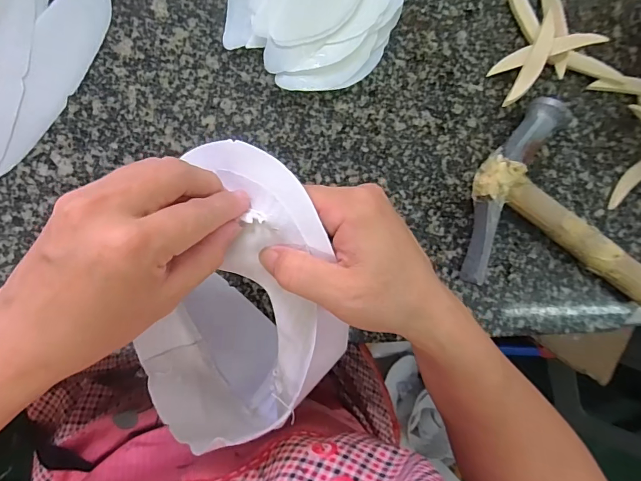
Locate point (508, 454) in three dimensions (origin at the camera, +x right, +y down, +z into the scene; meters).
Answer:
(0.102, 0.118, 0.250)

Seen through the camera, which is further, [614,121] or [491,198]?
[614,121]

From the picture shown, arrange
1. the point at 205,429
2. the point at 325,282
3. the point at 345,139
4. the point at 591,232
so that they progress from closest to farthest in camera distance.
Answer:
1. the point at 325,282
2. the point at 205,429
3. the point at 345,139
4. the point at 591,232

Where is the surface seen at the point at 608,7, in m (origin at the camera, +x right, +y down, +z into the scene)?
(0.225, -0.185, 0.357)

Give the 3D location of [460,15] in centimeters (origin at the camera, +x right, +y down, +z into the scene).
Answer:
(10.2, -16.9, 32.3)

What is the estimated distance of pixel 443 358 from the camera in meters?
0.220

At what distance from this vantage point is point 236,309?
0.300 meters

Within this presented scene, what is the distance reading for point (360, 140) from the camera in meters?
0.309

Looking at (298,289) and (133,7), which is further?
(133,7)

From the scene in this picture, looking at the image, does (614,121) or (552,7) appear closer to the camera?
(552,7)

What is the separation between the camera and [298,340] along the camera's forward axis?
0.225 metres

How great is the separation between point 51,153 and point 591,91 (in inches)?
15.98

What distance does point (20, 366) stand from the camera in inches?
6.00

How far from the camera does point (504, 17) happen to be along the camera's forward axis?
0.333 meters

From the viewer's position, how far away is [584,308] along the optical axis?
1.221ft

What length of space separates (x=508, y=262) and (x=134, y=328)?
0.287 meters

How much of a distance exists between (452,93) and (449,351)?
20.1cm

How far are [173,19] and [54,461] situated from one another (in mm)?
361

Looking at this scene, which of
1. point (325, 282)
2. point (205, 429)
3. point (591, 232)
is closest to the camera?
point (325, 282)

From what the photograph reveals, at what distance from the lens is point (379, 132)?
0.312 metres

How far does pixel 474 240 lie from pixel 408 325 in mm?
148

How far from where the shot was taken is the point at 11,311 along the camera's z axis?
15.2 cm

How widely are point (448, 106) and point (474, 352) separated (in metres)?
0.188
